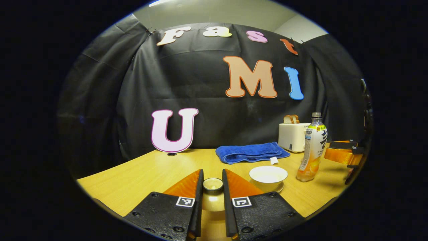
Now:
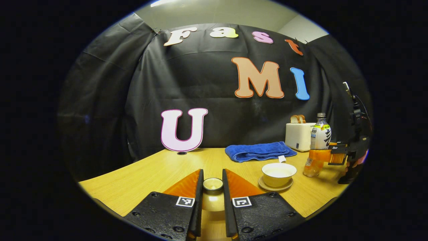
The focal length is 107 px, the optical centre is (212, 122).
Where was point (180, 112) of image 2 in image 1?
[170, 112]
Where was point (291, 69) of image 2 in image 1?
[284, 68]
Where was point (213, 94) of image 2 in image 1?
[204, 94]
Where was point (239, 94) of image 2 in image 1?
[230, 94]
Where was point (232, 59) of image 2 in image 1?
[224, 58]
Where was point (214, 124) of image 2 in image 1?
[204, 124]
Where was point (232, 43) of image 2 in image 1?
[225, 42]
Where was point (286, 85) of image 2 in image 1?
[279, 84]
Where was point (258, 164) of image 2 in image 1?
[249, 166]
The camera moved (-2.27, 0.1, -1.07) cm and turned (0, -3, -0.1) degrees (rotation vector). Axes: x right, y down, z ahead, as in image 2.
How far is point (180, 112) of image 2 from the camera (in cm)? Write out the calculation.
In image 1: (170, 112)
Lens distortion: small
With the camera's turn undone = (170, 112) rotated by (0, 3, 0.1) degrees = (176, 112)
Disparity in x = 176 - 180 = -4 px, too small to triangulate
Depth ≈ 62.6 cm
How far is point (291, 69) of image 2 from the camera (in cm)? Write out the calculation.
In image 1: (284, 68)
Lens distortion: too large to triangulate
Depth ≈ 55.4 cm
